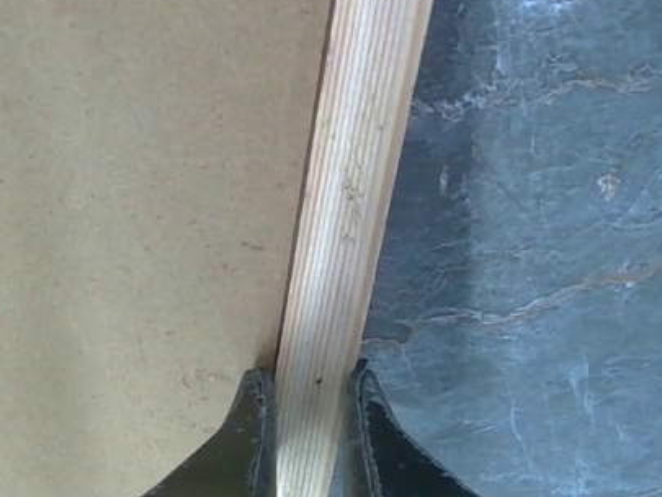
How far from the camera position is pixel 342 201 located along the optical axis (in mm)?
139

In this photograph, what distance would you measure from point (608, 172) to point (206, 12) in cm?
8.5

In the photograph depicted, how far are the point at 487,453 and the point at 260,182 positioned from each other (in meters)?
0.084

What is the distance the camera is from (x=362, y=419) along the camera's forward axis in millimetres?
110

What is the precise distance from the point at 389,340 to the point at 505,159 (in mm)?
47

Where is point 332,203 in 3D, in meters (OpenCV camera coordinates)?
(0.000, -0.009, 0.139)

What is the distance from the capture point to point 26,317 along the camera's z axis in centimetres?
15.6

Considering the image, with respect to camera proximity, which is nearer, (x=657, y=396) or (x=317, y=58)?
(x=317, y=58)

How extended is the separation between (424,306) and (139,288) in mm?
62

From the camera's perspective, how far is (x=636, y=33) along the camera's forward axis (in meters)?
0.136

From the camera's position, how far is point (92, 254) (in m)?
0.151

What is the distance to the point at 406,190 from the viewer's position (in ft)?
0.484

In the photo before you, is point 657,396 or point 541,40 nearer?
point 541,40

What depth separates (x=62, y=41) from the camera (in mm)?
138

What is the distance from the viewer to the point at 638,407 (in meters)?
0.161

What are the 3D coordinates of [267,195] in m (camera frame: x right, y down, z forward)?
(-0.013, -0.011, 0.147)

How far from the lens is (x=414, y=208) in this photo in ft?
0.487

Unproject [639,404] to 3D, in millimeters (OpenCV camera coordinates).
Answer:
(71, 36, 161)

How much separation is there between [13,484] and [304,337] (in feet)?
0.282

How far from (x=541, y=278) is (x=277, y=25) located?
7.5 centimetres
